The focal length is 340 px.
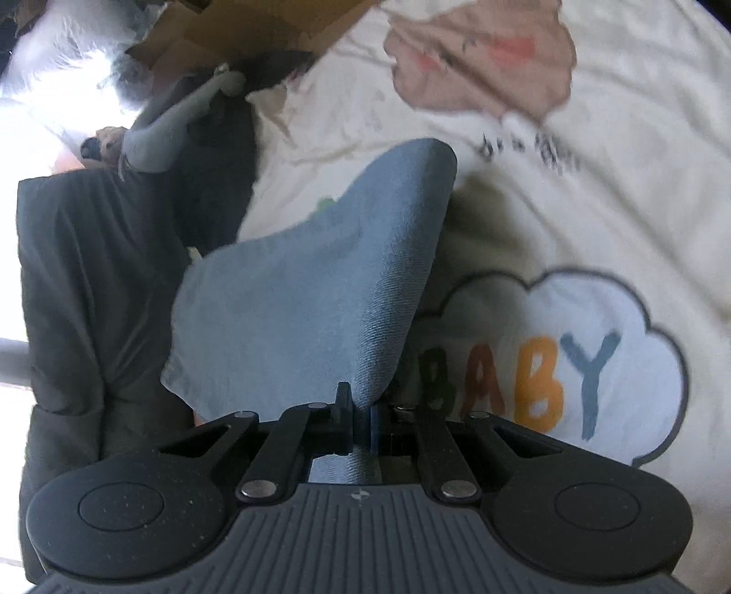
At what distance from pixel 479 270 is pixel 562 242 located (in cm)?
5.3

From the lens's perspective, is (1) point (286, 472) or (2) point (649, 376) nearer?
(1) point (286, 472)

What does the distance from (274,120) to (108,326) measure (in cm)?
46.9

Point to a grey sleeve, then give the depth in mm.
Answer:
(178, 124), 429 mm

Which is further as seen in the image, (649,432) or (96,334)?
(96,334)

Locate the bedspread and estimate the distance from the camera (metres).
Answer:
(548, 220), 0.159 metres

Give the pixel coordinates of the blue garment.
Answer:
(320, 293)

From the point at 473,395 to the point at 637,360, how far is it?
0.310 ft

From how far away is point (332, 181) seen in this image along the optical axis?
31.5 centimetres

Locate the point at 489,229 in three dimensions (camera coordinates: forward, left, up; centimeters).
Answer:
(18.8, -7.0, 5.0)

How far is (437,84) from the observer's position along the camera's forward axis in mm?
221

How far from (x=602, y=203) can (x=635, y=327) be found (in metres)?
0.063

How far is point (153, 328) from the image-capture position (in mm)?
539

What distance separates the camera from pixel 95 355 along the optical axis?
0.481m

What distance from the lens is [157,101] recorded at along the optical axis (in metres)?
0.519

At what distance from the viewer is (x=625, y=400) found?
0.117 m

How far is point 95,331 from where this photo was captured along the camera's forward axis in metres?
0.482

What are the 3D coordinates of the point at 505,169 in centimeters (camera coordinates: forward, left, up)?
(18.0, -8.1, 8.7)

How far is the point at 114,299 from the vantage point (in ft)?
1.627

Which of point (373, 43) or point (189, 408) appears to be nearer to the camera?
point (373, 43)
